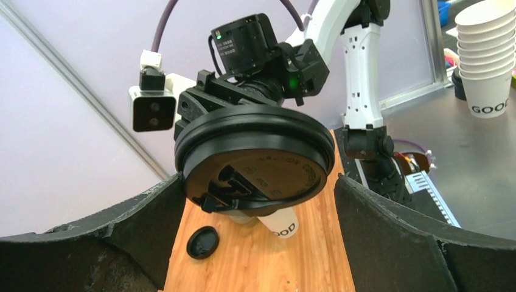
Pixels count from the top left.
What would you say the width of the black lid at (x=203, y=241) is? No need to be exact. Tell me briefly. Something like 9 centimetres.
